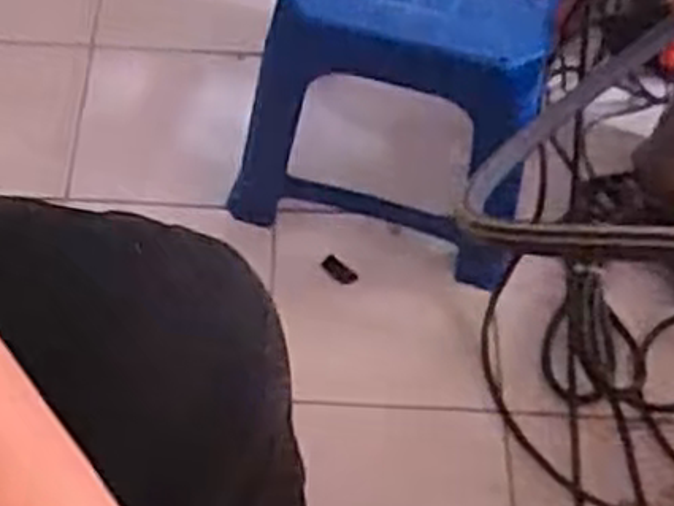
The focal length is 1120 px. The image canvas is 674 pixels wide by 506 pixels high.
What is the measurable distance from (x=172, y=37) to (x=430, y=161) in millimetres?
325

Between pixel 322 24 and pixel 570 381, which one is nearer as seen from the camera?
pixel 322 24

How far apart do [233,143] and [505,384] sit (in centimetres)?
41.9

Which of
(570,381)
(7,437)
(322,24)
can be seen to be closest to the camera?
(7,437)

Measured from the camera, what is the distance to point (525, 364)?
1006mm

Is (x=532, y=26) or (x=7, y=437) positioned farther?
(x=532, y=26)

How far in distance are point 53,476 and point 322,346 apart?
2.335 feet

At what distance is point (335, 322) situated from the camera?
1019 millimetres

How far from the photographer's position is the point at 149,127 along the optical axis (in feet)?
4.075

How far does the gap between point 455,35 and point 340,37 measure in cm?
9.0

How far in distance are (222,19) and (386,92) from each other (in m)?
0.242

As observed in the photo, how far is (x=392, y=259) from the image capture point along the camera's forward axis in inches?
41.60

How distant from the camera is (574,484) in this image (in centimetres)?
95.1

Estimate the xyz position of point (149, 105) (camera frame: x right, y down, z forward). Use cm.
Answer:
(-20.8, -16.4, 123.6)

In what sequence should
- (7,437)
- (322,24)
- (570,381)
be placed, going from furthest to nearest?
(570,381) → (322,24) → (7,437)

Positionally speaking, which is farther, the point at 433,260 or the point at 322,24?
the point at 433,260

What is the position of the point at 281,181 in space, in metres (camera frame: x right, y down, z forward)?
(-0.052, -0.066, 1.032)

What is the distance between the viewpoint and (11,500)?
286mm

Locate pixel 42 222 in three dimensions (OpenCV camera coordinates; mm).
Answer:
(-114, -12, 428)

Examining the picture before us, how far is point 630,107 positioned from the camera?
1.180 meters

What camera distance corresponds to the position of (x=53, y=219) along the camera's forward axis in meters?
0.428

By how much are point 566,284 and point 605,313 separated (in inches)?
1.66

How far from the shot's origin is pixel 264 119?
99.0cm
